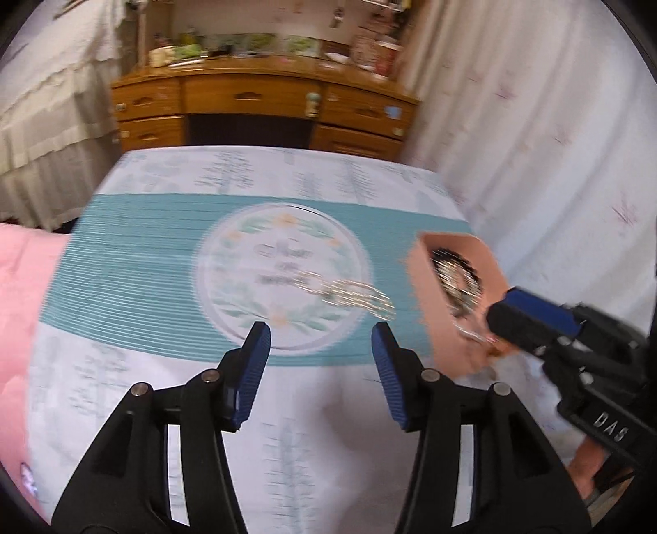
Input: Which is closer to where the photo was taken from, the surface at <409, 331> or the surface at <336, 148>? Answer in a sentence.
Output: The surface at <409, 331> sits closer.
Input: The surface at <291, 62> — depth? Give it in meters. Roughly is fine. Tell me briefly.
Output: Approximately 0.78 m.
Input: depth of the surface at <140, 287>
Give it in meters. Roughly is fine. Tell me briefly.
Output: Maybe 0.23 m.
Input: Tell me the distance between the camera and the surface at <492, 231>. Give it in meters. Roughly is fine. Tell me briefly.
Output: Looks like 0.50 m.
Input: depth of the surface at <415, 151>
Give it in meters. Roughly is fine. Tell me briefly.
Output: 0.81 m from the camera.
